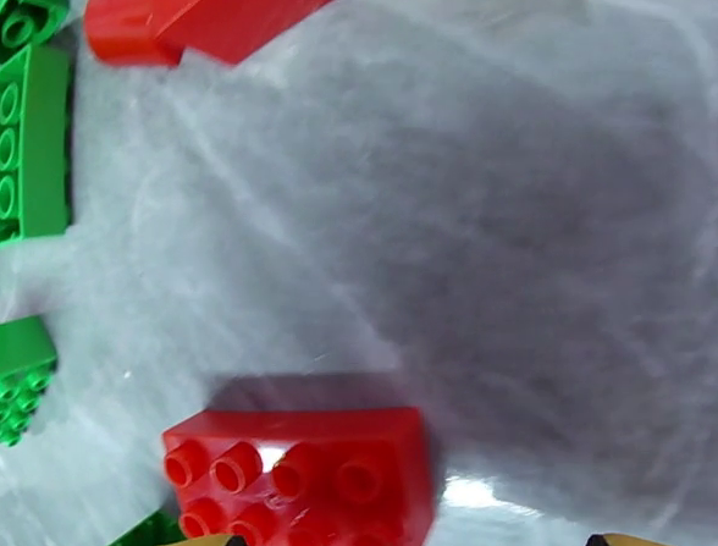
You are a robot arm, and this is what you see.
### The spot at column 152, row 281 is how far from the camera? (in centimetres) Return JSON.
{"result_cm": 13.9}

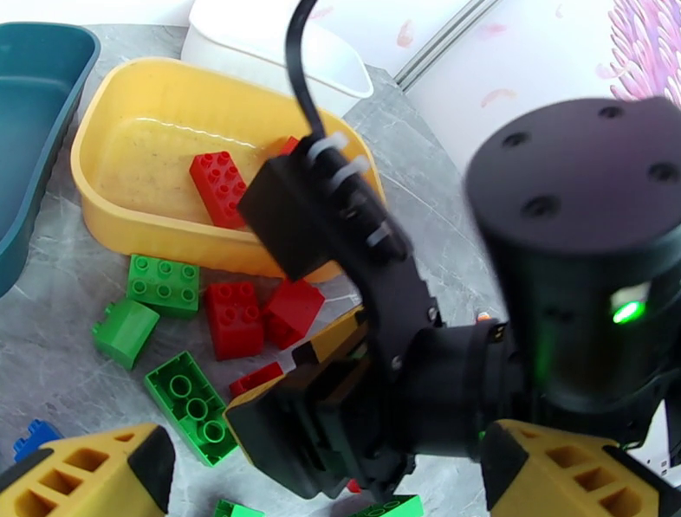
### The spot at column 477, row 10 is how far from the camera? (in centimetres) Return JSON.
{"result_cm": 54.1}

